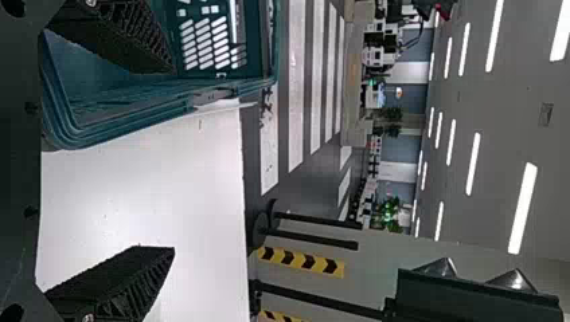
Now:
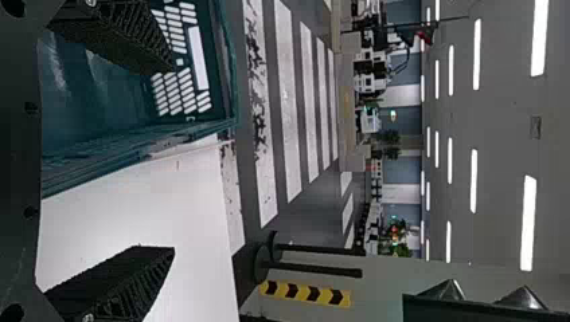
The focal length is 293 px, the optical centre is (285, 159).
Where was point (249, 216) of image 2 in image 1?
[250, 183]
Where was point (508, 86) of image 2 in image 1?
[523, 70]
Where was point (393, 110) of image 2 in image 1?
[399, 87]
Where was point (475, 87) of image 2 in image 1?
[487, 69]
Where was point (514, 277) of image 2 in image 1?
[502, 259]
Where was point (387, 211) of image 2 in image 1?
[382, 188]
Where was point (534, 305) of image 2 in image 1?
[524, 287]
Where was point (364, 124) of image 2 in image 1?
[369, 98]
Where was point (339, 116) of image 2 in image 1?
[345, 88]
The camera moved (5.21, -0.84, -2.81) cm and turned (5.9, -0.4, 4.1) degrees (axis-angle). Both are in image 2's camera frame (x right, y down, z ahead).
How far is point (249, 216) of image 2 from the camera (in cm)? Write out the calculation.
Match in image 1: (250, 183)
Lens distortion: small
With the camera's turn undone = (250, 183) rotated by (-5.9, 0.4, -4.1) degrees = (255, 216)
Parallax in x = 255 − 249 = 6 px, too small to triangulate
Depth ≈ 244.5 cm
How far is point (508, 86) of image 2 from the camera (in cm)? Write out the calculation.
Match in image 1: (523, 70)
Lens distortion: small
With the camera's turn undone = (523, 70) rotated by (-5.9, 0.4, -4.1) degrees = (514, 85)
Parallax in x = 514 − 508 = 6 px, too small to triangulate
Depth ≈ 403.7 cm
